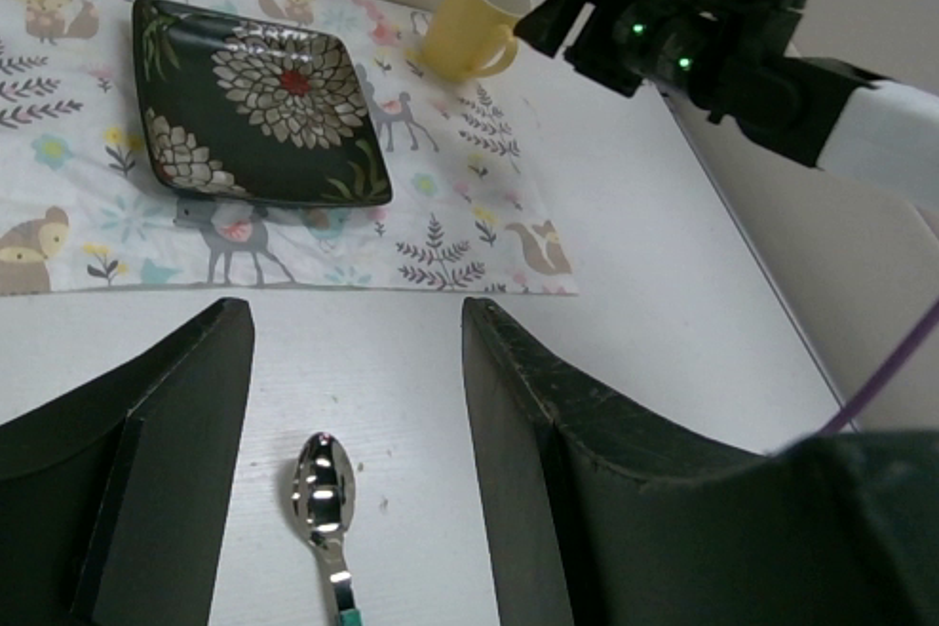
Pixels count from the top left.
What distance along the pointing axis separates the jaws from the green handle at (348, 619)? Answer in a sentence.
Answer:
The along-axis distance from the fingertips to the green handle at (348, 619) works out to 0.7 cm.
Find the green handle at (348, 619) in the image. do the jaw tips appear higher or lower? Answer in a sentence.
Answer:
In the image, the jaw tips appear higher than the green handle at (348, 619).
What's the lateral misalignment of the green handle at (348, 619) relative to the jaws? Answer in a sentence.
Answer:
The lateral shift required before the jaws line up with the green handle at (348, 619) is 1.2 cm left.
